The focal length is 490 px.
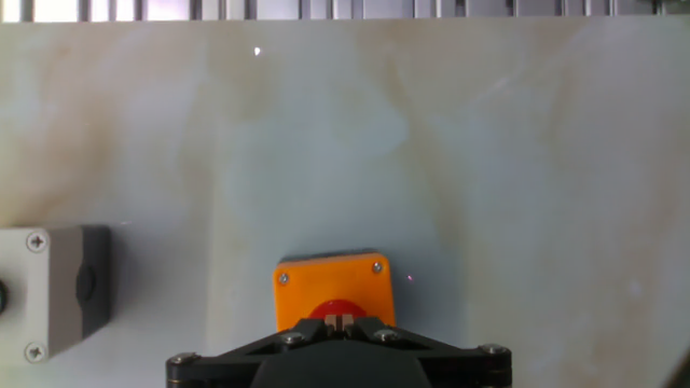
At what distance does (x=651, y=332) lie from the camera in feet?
1.23

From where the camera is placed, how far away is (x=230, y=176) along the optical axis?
356 millimetres

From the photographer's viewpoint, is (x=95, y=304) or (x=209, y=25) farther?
(x=209, y=25)

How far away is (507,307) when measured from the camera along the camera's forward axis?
0.37m

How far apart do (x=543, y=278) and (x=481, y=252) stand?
5.2 centimetres

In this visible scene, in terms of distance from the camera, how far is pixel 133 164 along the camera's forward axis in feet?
1.16

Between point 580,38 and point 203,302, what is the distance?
34.9cm

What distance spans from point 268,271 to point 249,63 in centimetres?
15.4

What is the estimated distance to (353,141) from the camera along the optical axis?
0.36 meters

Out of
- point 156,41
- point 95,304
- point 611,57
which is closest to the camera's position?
point 95,304

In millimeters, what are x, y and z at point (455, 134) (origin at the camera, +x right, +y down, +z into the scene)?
(82, -42, 370)

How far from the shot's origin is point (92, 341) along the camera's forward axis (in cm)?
34.5

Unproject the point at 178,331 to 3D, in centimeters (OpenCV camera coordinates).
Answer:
(-12.1, 10.1, 34.9)

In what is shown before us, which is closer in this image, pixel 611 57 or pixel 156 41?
pixel 156 41

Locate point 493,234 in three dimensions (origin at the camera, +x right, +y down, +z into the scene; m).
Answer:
(0.110, 0.034, 0.369)

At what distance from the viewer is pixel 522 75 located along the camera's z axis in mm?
376

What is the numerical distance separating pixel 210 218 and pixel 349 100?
0.13m

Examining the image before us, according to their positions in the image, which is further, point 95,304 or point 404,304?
point 404,304

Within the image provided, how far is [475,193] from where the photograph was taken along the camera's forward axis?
0.37 metres

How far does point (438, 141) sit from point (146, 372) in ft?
0.88

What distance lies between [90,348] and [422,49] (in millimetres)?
324

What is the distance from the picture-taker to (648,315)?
0.38 metres

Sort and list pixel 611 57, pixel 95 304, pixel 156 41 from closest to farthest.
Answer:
1. pixel 95 304
2. pixel 156 41
3. pixel 611 57
